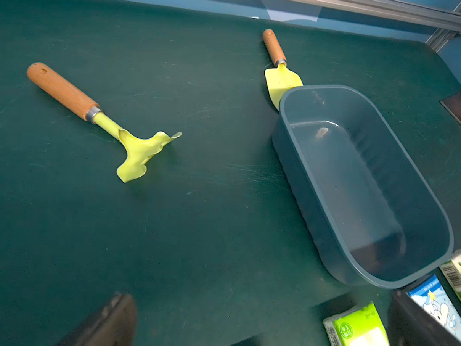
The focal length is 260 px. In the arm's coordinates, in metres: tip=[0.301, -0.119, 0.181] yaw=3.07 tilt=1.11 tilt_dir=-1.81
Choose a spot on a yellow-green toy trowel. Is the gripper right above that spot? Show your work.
Yellow-green toy trowel: at (283, 78)
Spot straight below the gripper: (203, 321)
Gap right in the image ~ 0.083 m
Gap up in the image ~ 0.305 m
Image right, in the arm's axes = (cos(yaw), sin(yaw)) = (cos(3.07), sin(3.07)) = (-0.997, 0.072)
Image up, in the arm's axes = (-sin(yaw), cos(yaw)) = (-0.072, -0.997)
Move = gap right * image right + gap up * image up = 0.083 * (-0.997, 0.072) + 0.305 * (-0.072, -0.997) = (-0.105, -0.298) m
New position = tip + move = (0.301, -0.119) + (-0.105, -0.298) = (0.196, -0.417) m
Distance to move = sqrt((-0.105)**2 + (-0.298)**2) = 0.316 m
Lined up (within 0.02 m)? 0.316 >= 0.02, so no
